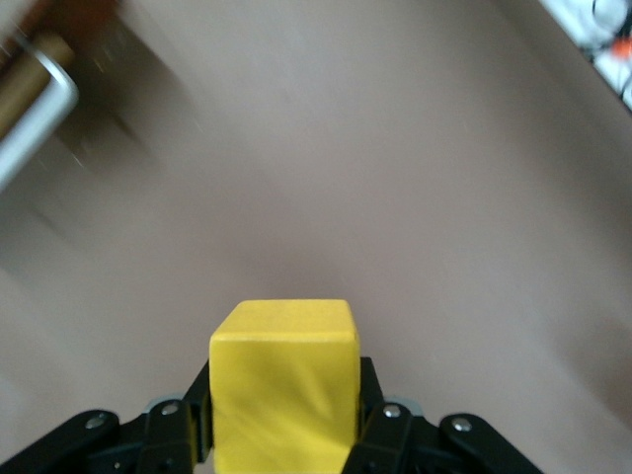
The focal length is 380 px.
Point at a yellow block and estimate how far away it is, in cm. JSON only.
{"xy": [283, 355], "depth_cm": 12.3}
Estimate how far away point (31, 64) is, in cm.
36.0
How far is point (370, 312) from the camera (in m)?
0.525
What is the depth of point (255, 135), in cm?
48.9
